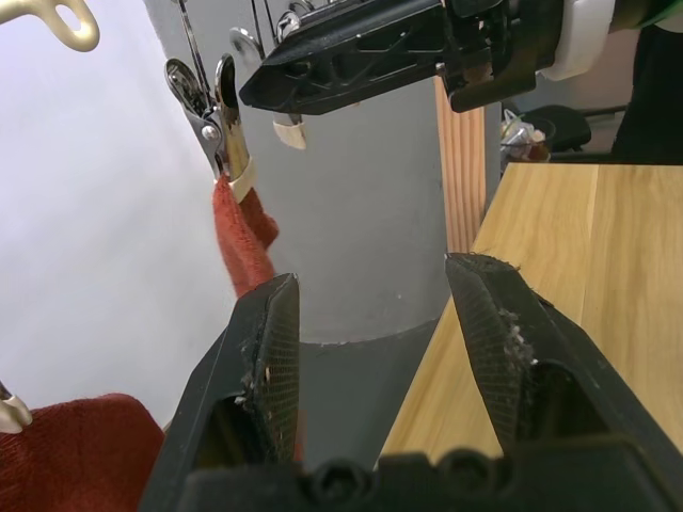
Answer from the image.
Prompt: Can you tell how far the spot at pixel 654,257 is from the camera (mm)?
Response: That's 339 millimeters.

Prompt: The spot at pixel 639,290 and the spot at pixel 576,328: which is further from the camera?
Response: The spot at pixel 639,290 is the farther one.

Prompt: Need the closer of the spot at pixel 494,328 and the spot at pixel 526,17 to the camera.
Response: The spot at pixel 494,328 is closest.

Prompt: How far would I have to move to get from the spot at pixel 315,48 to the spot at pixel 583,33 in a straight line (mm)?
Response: Around 86 millimeters, point to point.

